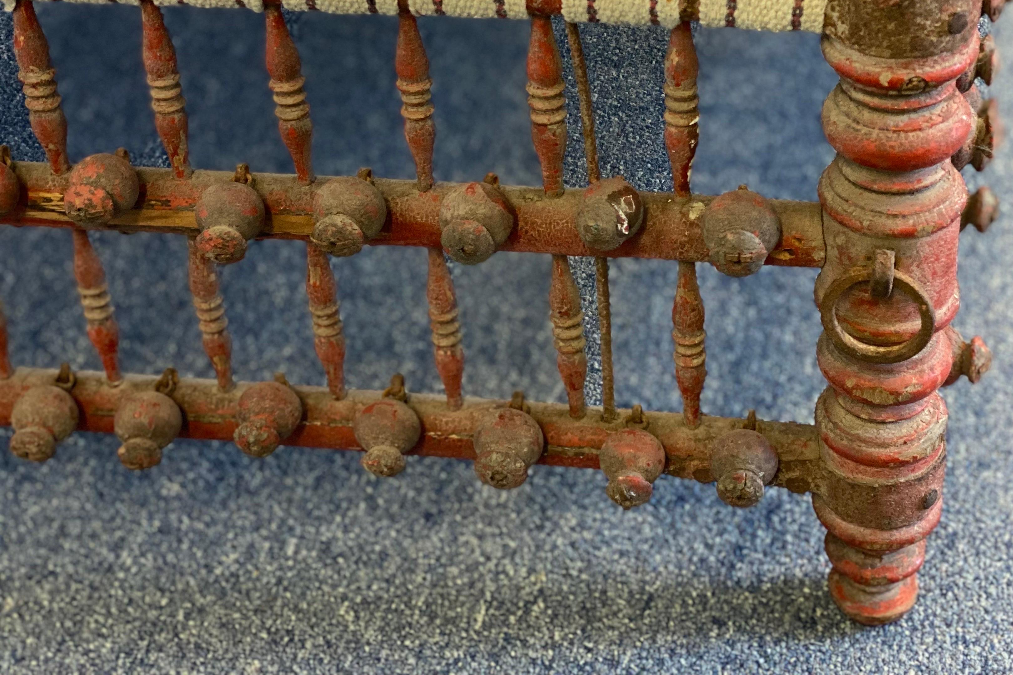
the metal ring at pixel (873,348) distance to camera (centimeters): 98.0
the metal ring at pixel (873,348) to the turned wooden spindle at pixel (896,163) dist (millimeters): 89
